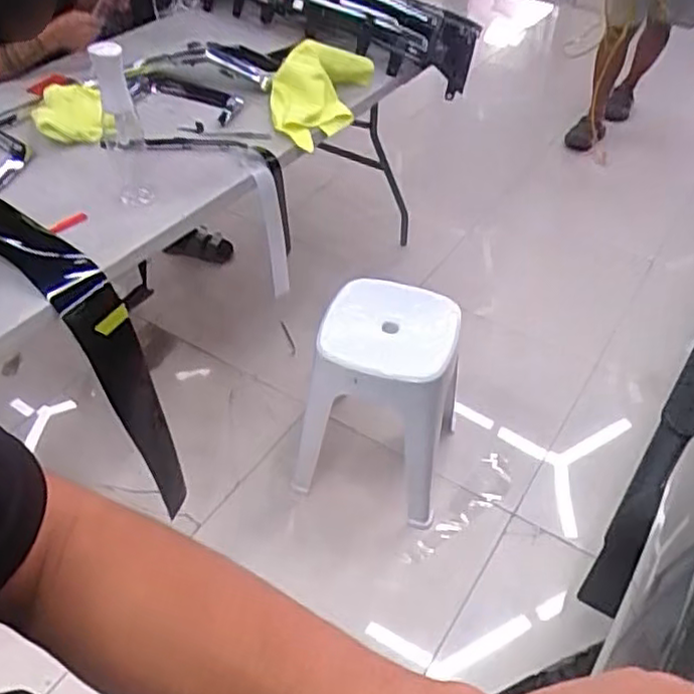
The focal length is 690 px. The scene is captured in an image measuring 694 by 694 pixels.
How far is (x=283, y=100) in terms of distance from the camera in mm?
1465

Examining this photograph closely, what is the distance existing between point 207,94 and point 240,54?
0.17 metres

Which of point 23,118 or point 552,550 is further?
point 552,550

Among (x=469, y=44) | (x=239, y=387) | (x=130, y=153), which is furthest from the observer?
(x=239, y=387)

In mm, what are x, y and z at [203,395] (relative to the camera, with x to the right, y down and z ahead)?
(-411, 140, 1976)

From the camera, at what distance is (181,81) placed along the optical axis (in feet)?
5.36

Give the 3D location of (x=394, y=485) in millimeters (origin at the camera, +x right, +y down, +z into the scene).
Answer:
(120, 346, 1724)

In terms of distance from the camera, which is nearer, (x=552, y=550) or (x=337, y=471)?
(x=552, y=550)

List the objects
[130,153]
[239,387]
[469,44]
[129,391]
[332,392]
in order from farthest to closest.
[239,387], [469,44], [332,392], [130,153], [129,391]

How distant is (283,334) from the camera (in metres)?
2.04

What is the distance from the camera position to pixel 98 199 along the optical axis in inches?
51.50

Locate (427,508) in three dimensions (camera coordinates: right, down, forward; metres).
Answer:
(0.196, 0.390, 1.665)

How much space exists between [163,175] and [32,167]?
0.939 feet

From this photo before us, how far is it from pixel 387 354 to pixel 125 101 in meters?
0.67

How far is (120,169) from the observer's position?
1.30m

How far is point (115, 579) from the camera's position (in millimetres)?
317

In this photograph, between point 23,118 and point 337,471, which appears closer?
point 23,118

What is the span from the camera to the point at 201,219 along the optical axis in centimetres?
224.3

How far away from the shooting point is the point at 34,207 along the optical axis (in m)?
1.41

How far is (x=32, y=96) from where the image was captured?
145.9 cm

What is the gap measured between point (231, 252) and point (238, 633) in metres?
2.17

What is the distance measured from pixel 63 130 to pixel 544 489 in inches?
53.04

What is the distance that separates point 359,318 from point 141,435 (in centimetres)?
52.3
